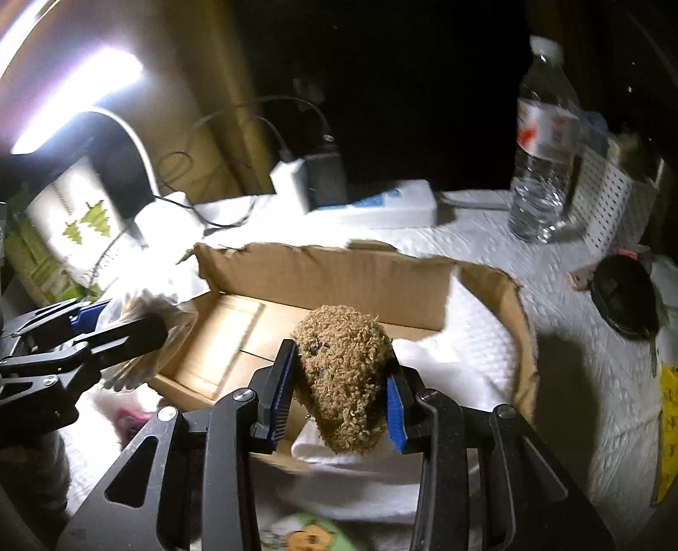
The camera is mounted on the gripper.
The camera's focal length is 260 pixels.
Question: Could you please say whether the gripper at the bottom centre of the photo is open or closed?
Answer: It is partly open, with its jaws on either side of the fuzzy brown object.

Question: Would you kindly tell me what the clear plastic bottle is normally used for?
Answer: Holding drinks, such as water

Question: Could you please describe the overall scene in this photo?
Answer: A black robotic gripper is in front of an open cardboard box with white cloth in it, and a fuzzy brown object is between its jaws. The box is on a table with a white covering, and another robot arm reaches in from the left. A lit lamp, some cables and a clear plastic bottle are also around the table.

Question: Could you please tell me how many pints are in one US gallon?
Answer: There are eight pints in one US gallon.

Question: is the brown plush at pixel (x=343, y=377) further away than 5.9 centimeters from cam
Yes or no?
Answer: yes

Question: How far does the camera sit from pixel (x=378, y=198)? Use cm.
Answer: roughly 29.5 centimeters

